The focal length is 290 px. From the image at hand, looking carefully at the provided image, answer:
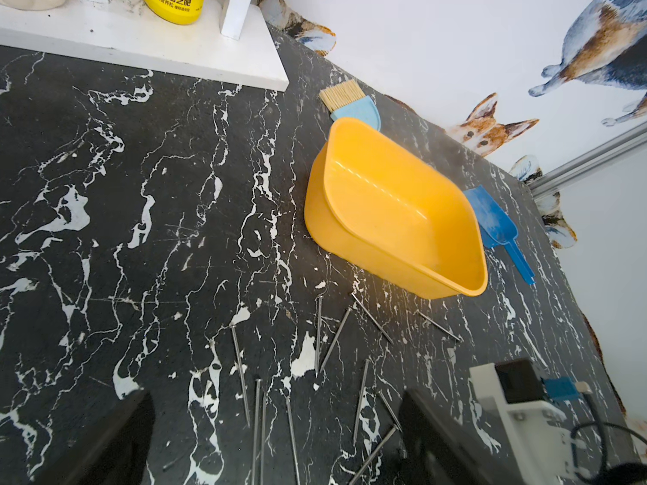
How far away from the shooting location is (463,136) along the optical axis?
73.5 centimetres

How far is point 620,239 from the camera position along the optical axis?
74.2 centimetres

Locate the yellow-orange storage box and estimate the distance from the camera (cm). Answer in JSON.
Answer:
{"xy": [389, 214], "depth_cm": 43.3}

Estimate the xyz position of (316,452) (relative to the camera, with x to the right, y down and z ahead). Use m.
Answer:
(-0.008, 0.168, 0.247)

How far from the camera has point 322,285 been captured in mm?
320

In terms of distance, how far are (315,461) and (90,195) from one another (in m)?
0.28

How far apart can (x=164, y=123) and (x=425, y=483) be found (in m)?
0.33

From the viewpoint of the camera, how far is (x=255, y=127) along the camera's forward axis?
0.35m

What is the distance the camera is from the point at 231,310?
0.25 metres

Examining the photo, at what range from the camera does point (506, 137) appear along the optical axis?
748 mm

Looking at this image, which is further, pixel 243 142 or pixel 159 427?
pixel 243 142

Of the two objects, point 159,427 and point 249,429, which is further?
point 249,429

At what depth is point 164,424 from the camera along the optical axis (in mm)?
190

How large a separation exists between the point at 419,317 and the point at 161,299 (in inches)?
12.13

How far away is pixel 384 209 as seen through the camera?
1.406ft

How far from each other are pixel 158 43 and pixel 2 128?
0.18 meters

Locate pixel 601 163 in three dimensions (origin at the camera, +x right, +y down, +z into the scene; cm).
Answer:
(64.9, -17.6, 79.7)
